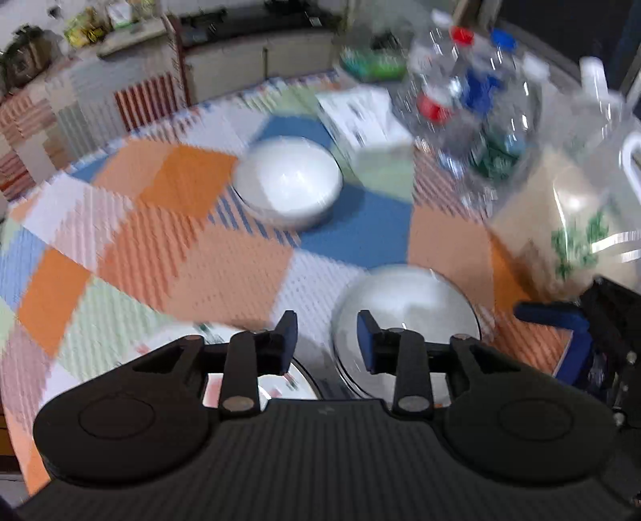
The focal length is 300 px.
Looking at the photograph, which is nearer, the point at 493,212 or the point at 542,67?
the point at 542,67

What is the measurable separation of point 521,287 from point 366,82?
402mm

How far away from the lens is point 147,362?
0.076 meters

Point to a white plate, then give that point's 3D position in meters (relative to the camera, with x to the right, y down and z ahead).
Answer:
(299, 383), at (-0.020, 0.108, 0.221)

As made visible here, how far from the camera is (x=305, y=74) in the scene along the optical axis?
1271mm

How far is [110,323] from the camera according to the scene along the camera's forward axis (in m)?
0.269

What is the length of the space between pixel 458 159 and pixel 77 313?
547 millimetres

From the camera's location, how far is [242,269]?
32.2 cm

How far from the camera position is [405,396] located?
63mm

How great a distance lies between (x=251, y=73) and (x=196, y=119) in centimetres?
86.5

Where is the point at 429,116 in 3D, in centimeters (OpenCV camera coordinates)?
(15.9, -20.0, 40.3)

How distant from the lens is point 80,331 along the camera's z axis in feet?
0.841

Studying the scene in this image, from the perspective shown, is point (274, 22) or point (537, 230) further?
point (274, 22)

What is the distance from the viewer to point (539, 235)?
27.1 centimetres

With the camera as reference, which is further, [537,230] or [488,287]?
[488,287]

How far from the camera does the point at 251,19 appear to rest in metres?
0.973

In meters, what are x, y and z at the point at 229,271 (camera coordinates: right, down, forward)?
(-0.105, 0.026, 0.319)

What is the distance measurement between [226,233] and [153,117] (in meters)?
1.067
